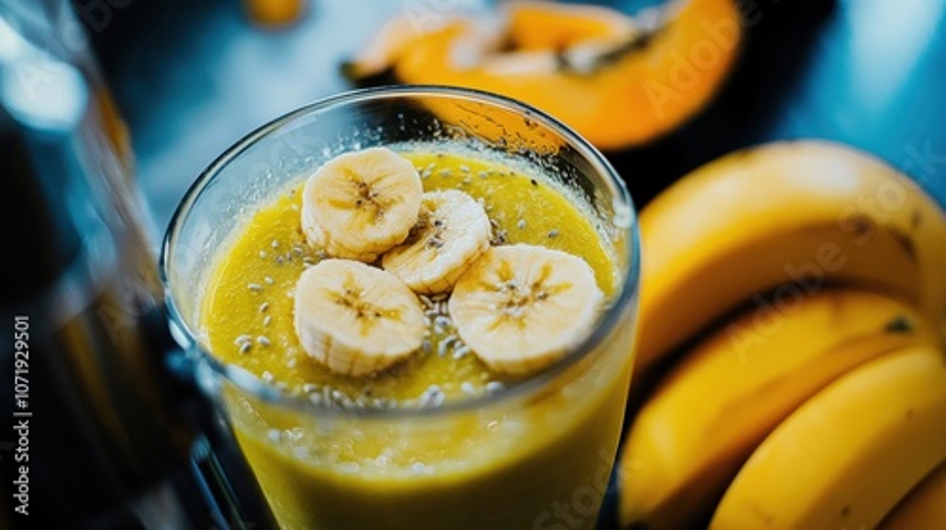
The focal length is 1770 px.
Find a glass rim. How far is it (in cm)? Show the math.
Location: (420, 411)
Opposite edges: (163, 286), (636, 229)
Span in pixels = sqrt((636 - 163)^2 + (286 - 229)^2) = 476 px
Real span: about 8.8 cm
Depth = focal length * real span / span in pixels = 1770 * 8.8 / 476 = 32.7 cm
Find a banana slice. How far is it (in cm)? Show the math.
Location: (525, 307)
Opposite edges: (455, 322), (600, 290)
Span in pixels = sqrt((600 - 455)^2 + (322 - 290)^2) = 148 px
Real span: about 2.9 cm
Depth = focal length * real span / span in pixels = 1770 * 2.9 / 148 = 34.7 cm
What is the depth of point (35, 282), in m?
0.455
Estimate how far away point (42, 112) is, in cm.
46.0
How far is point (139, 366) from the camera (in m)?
0.468
